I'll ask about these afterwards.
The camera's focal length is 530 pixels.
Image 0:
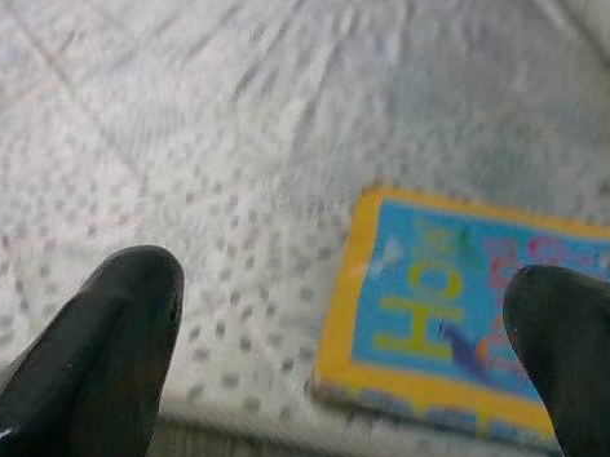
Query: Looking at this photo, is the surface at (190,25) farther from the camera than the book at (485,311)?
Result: yes
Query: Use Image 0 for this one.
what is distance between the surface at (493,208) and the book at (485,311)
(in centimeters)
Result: 10.2
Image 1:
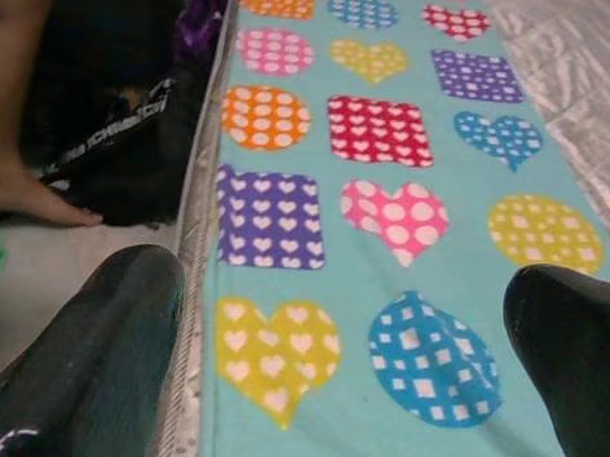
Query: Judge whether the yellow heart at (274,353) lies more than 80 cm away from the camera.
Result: no
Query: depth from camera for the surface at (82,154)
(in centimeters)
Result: 105.9
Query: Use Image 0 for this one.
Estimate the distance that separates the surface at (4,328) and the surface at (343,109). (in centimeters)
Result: 32.3
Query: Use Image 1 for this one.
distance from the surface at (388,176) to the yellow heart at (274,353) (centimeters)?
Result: 29.5
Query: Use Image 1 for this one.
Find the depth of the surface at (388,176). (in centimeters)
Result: 65.9
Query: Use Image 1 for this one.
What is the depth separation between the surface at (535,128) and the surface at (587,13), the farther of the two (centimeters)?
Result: 33.4
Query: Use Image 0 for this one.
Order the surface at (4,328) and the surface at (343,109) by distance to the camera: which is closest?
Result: surface at (4,328)
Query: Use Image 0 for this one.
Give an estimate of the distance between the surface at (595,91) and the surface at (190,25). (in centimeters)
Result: 46.4
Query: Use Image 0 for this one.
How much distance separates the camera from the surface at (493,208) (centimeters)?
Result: 36.3
